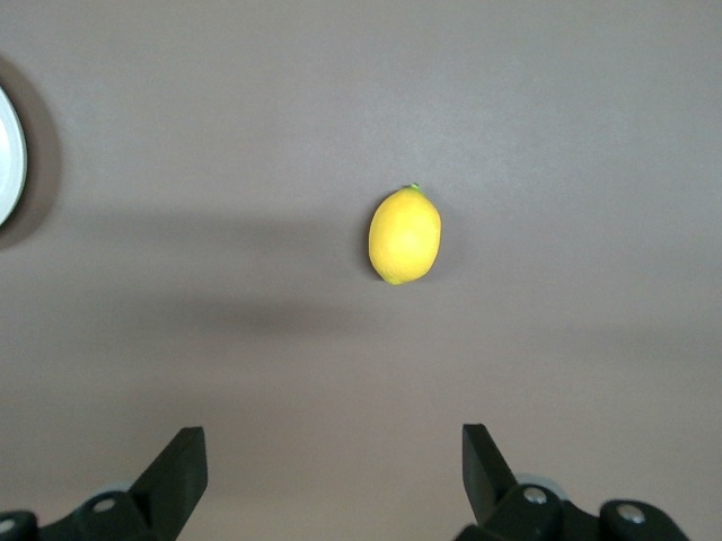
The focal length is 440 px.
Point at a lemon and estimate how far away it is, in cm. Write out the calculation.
Pixel: (404, 233)
Opposite edges: (373, 263), (436, 210)
Size in the image = √((436 - 373)² + (263 - 210)²) = 82 px
Actual size ≈ 7.3 cm
Distance = focal length · actual size / size in the image = 440 · 7.3 / 82 = 39.2 cm
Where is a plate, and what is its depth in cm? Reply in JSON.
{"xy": [8, 196], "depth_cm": 39.6}
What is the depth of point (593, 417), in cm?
47.7
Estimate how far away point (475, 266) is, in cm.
44.0
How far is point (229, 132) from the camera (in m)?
0.41
